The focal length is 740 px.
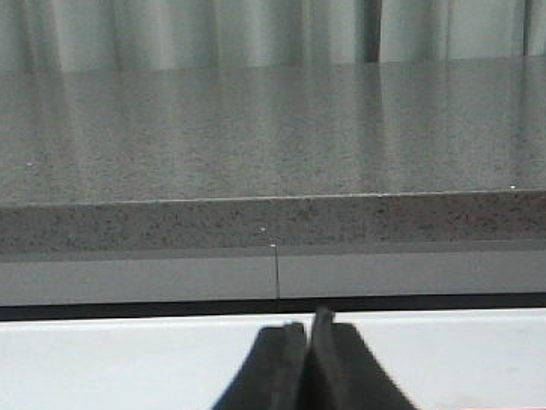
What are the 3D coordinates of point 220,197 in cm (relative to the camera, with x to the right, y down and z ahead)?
(-3.9, -0.6, 54.8)

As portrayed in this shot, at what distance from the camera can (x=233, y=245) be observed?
55.7cm

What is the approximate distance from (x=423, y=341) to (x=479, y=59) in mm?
672

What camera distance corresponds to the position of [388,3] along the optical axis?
1081 mm

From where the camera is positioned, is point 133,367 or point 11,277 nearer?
point 133,367

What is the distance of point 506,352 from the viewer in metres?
0.502

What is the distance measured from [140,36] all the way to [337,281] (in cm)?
70.9

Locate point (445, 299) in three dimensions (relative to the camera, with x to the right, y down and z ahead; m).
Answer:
(0.135, 0.074, 0.570)

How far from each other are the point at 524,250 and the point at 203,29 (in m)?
0.737

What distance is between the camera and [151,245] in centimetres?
56.2

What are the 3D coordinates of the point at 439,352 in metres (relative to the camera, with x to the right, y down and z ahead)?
(0.116, 0.102, 0.508)

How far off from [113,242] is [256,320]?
12.3 cm

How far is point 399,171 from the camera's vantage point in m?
0.581

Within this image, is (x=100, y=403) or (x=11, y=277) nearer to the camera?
(x=100, y=403)

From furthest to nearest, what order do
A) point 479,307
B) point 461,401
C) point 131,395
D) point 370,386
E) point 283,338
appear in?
1. point 479,307
2. point 131,395
3. point 461,401
4. point 283,338
5. point 370,386

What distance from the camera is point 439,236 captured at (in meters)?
0.540

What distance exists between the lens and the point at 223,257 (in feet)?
1.860

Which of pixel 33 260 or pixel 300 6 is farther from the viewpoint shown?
pixel 300 6

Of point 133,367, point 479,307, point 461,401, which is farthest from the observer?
point 479,307

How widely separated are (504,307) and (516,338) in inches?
2.01

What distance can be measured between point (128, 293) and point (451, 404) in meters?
0.269

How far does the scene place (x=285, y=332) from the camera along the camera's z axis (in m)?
0.118

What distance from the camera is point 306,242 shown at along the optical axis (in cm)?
55.1
